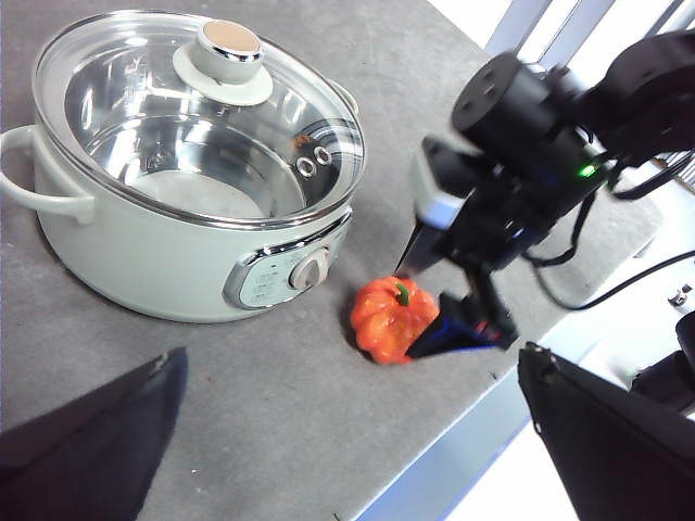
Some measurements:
### Would moving the gripper rightward in the image take it from the lid toward the knob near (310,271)?
yes

### A snug case is made for the lid and another for the knob. Which case should the gripper reach for to store the lid, the smaller box or the bigger box?
the bigger box

### If only a small patch of counter is free, is the lid the better one to put there rather than the knob?
no

### If a laser dot intended for the knob fell on the lid, would the dot be off to the left or right of where it should be?
left

### Turn the image a quarter turn anticlockwise: which of the knob or the lid is then nearer the left-hand edge?
the lid

